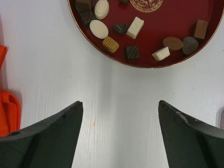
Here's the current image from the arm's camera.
Quick one: depth of the red plate @ (178, 18) (centimeters)? Answer: 30.5
How long is the chocolate @ (135, 27) from one end to the other (centimeters)? Answer: 3.8
For a two-finger grasp, how wide is the chocolate @ (135, 27) (centimeters)? Answer: 2.1
what depth is the chocolate @ (135, 27) at
Give it in centimeters. Answer: 28.4
